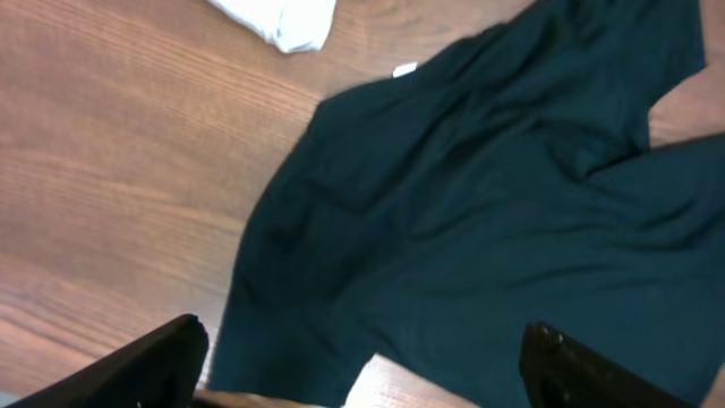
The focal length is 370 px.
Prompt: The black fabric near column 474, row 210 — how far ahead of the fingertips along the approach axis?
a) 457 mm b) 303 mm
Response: b

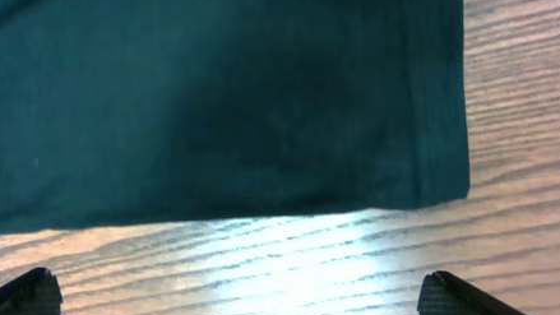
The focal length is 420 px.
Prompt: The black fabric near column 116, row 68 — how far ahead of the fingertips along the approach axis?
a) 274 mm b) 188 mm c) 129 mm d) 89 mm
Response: d

